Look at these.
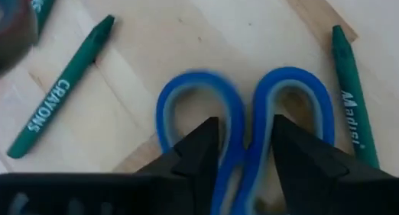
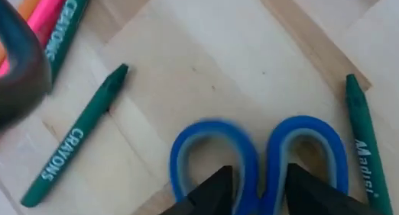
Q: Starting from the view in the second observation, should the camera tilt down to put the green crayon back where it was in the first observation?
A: yes
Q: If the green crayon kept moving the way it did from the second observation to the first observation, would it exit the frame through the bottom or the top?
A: the top
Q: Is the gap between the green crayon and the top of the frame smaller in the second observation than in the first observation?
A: no
